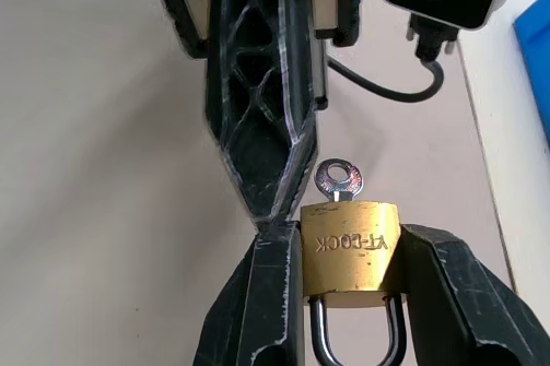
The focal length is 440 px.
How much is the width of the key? around 0.013 m
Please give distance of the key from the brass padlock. around 0.024 m
